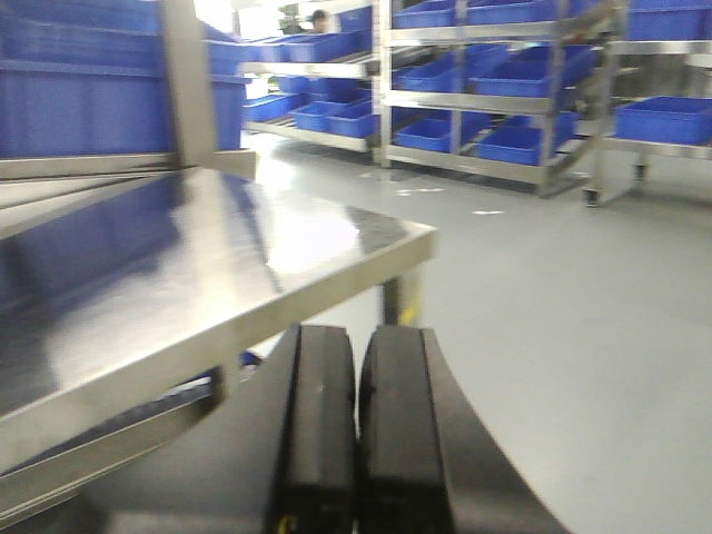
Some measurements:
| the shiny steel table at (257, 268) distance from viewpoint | 20.9 inches |
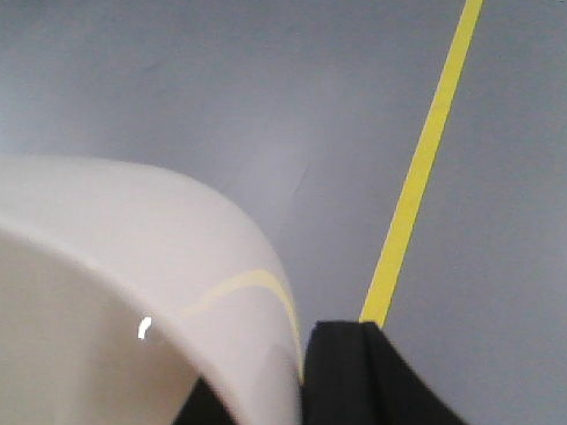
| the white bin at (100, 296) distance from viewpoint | 6.2 inches |
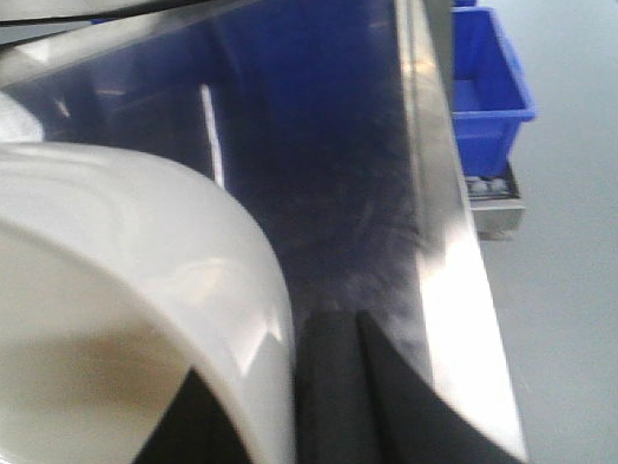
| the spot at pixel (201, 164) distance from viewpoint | 18.2 inches |
